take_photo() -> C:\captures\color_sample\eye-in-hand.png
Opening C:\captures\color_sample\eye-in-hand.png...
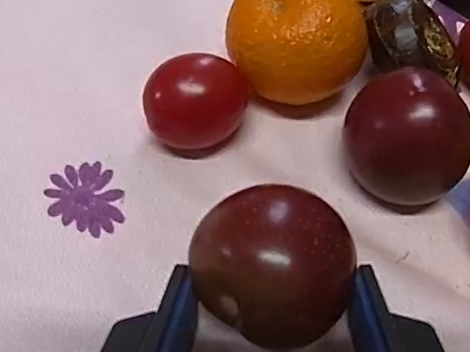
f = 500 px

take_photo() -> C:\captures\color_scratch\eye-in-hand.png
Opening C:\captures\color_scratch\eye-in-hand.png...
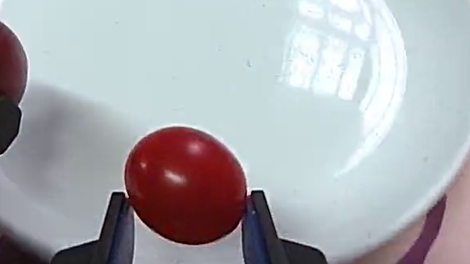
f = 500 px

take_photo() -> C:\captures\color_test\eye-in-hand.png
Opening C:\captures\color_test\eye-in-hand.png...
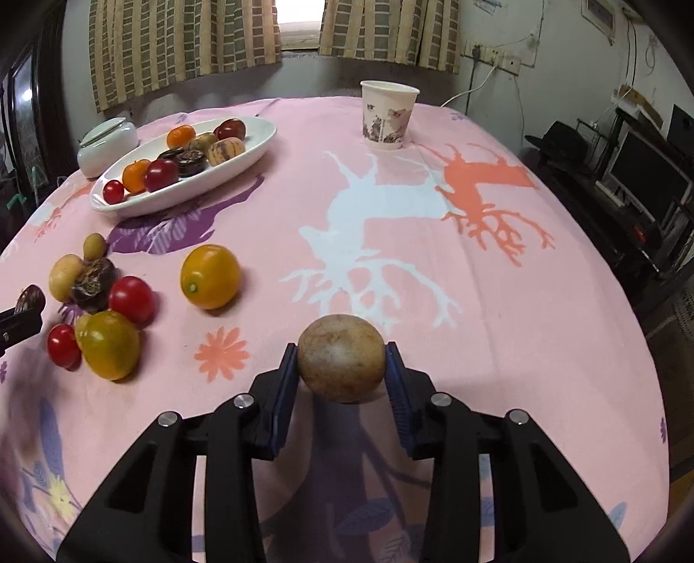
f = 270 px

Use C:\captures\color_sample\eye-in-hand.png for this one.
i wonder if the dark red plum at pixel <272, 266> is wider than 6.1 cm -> no
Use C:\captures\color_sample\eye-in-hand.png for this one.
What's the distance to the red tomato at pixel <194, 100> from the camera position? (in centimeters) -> 14.5
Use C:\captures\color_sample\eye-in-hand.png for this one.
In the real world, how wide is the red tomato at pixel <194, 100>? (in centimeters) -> 3.2
